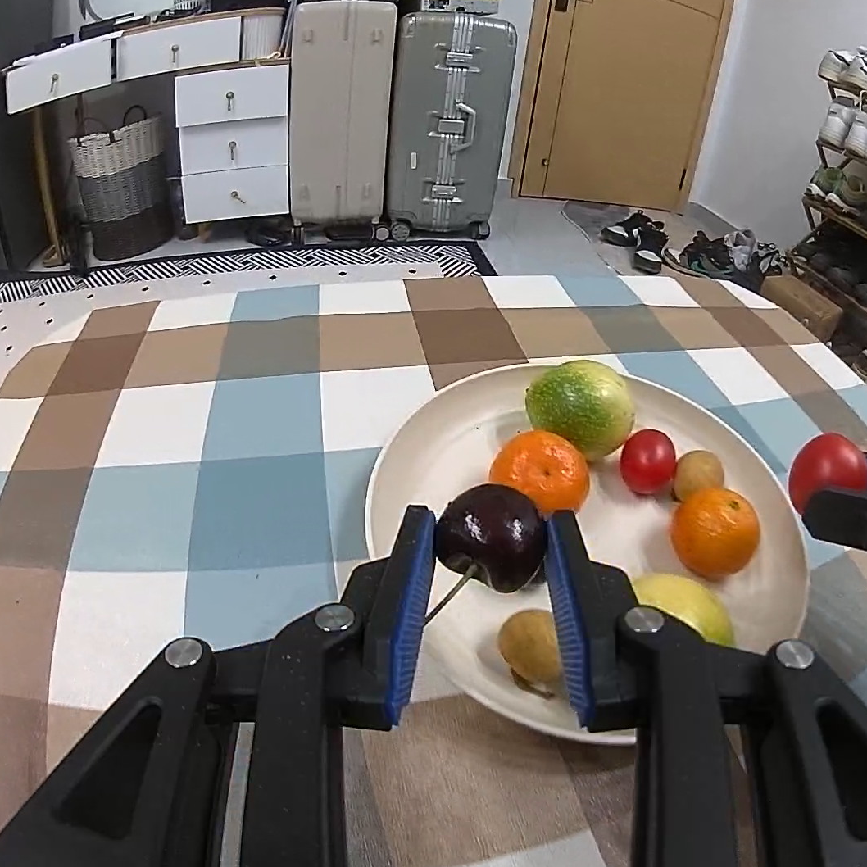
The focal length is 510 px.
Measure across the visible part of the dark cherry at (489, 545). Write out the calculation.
Actual size ≈ 2.2 cm
Endpoints: (474, 578), (515, 489)
Size in pixels = √((515 - 474)² + (578 - 489)²) = 98 px
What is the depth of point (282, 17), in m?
1.426
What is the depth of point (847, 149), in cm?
119.5
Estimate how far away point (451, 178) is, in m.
1.913
